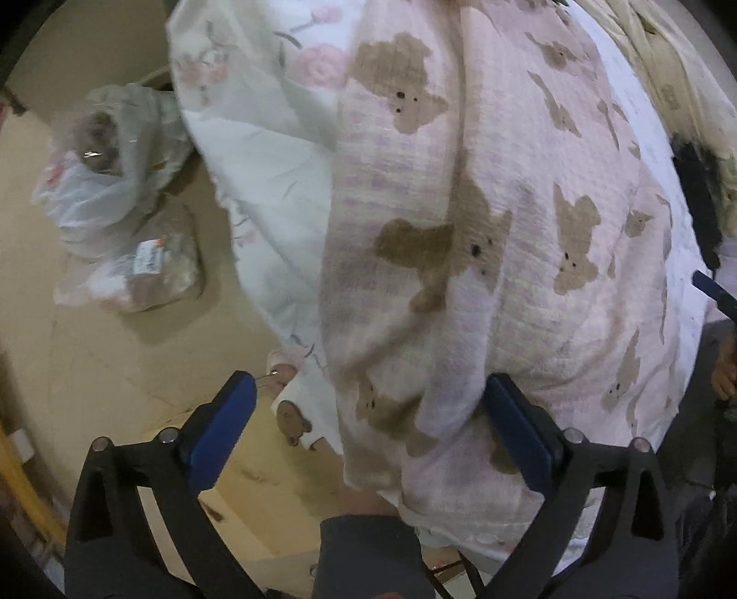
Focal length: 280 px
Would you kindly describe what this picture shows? A two-fingered gripper is at a light-coloured cloth with brown bear shapes, lying over white floral fabric, with plastic bags on the floor to the left.
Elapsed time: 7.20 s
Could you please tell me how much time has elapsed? 7.20 s
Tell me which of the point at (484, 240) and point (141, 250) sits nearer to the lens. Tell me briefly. The point at (484, 240) is closest.
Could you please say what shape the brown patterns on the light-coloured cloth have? Teddy bear shapes
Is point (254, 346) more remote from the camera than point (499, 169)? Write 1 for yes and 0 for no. 1
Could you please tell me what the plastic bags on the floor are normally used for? Carrying or storing items
